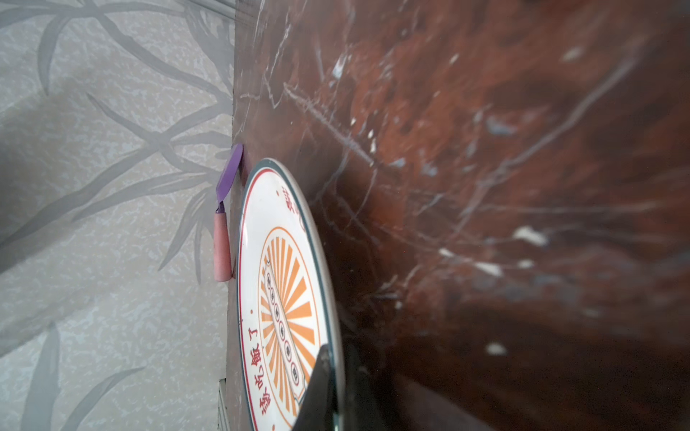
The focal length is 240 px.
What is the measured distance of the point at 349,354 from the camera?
3.32 inches

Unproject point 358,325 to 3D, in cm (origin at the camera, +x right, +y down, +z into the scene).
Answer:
(0.9, 4.2, 10.2)

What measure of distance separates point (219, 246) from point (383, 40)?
13.92 inches

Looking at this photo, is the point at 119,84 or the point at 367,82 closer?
the point at 367,82

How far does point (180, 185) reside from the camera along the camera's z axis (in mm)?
474

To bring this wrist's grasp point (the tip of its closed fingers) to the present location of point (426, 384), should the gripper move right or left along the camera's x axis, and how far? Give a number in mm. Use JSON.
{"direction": "right", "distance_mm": 28}

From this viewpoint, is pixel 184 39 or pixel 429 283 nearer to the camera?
pixel 429 283

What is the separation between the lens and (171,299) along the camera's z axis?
0.46 m

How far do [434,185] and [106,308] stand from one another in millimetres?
561

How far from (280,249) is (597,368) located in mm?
140

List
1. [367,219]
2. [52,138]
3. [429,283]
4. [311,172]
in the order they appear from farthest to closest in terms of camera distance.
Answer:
[52,138] → [311,172] → [367,219] → [429,283]

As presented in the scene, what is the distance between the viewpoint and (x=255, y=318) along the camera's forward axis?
7.91 inches

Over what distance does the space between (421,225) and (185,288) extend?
522mm

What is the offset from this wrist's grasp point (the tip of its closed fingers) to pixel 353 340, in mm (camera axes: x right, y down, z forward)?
(8, -1, 10)

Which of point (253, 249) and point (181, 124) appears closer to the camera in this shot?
point (253, 249)

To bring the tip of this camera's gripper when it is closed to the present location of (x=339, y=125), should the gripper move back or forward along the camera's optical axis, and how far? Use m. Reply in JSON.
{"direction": "forward", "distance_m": 0.026}

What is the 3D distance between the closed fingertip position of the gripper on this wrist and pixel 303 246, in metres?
0.05

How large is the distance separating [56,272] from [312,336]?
508 mm

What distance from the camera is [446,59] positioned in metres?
0.07

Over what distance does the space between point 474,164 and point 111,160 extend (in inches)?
22.30

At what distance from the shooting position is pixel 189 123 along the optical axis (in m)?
0.49

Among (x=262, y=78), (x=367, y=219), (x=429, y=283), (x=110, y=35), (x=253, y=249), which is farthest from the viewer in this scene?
(x=110, y=35)

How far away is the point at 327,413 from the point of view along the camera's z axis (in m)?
0.06

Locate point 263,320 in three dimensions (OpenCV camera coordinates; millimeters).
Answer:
(-57, 75, 189)

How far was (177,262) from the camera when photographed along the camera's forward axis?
466mm

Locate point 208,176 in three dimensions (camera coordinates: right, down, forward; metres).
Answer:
(-0.261, -0.079, 0.500)

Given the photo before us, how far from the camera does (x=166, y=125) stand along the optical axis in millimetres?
467
